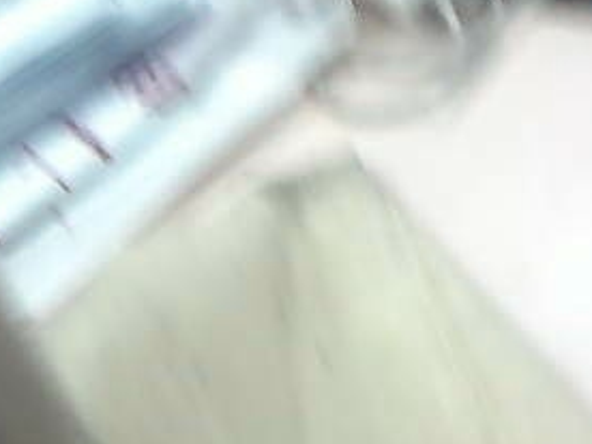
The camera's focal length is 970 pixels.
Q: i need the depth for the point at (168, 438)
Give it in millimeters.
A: It's 399 millimeters away.
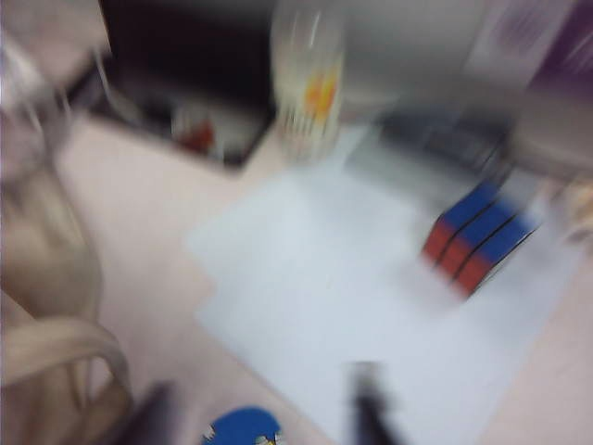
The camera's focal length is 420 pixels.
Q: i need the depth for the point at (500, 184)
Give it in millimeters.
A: It's 445 millimeters away.
